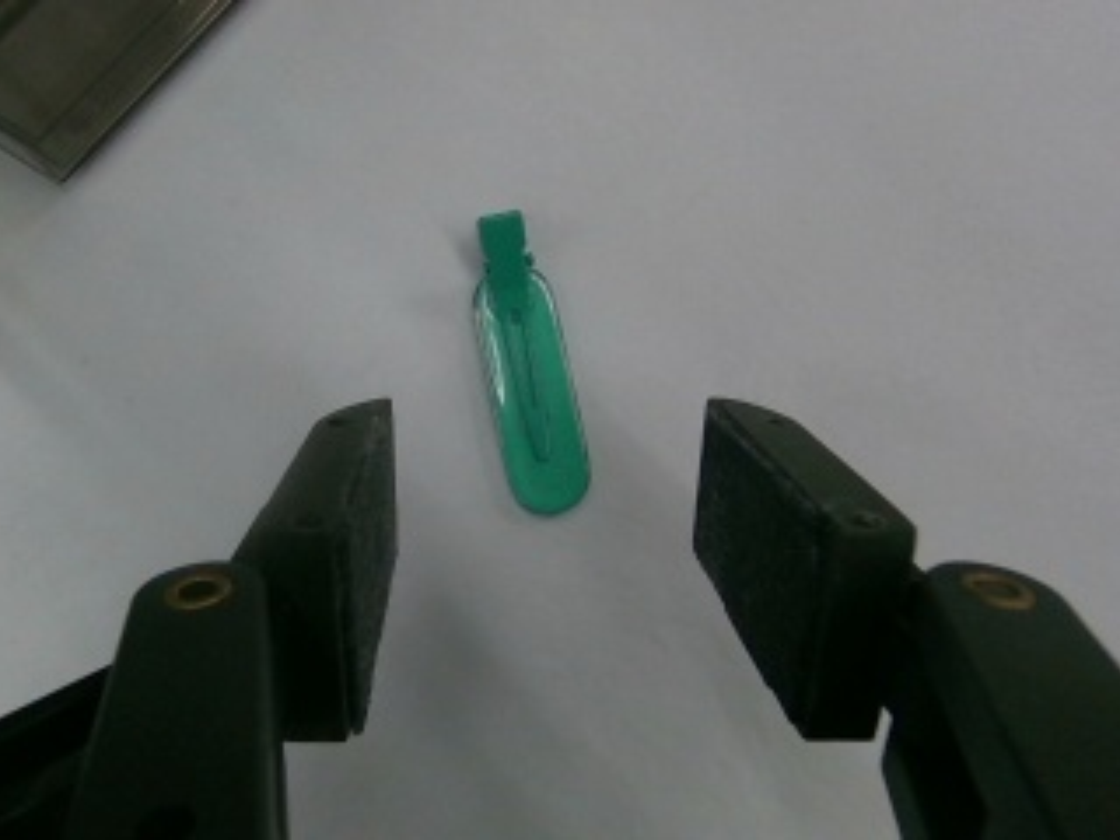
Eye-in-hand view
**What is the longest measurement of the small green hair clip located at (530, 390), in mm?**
53

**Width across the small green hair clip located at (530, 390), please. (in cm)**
1.5

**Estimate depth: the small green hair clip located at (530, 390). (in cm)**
13.7

